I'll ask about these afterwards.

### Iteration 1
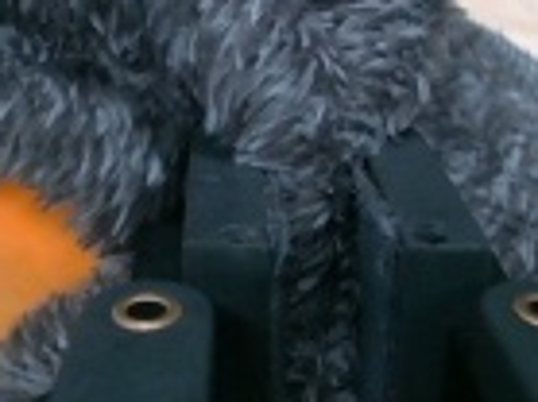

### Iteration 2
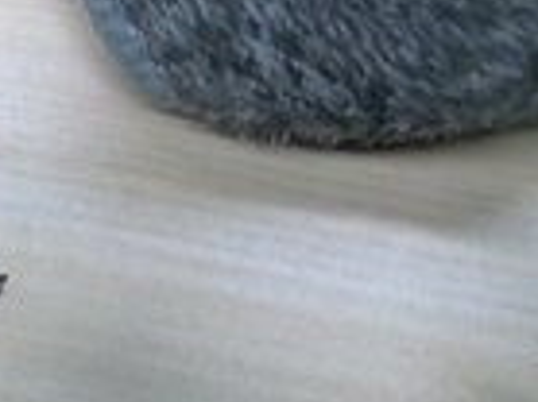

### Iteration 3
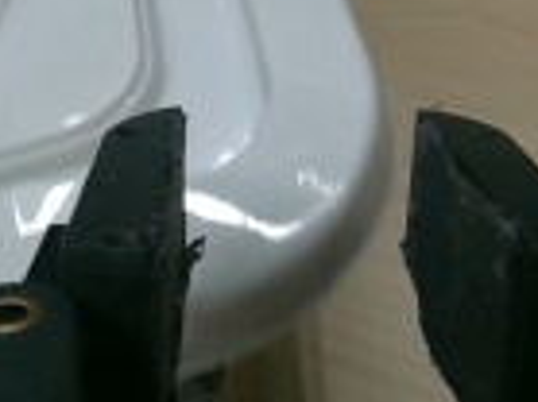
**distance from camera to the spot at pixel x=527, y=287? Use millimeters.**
75

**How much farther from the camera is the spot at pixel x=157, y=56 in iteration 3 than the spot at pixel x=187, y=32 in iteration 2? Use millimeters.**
45

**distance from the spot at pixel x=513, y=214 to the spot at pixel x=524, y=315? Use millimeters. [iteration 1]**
47

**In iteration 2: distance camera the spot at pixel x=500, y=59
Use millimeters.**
114

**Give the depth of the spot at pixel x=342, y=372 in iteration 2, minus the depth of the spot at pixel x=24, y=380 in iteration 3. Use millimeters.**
58

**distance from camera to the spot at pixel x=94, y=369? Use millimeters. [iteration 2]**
118

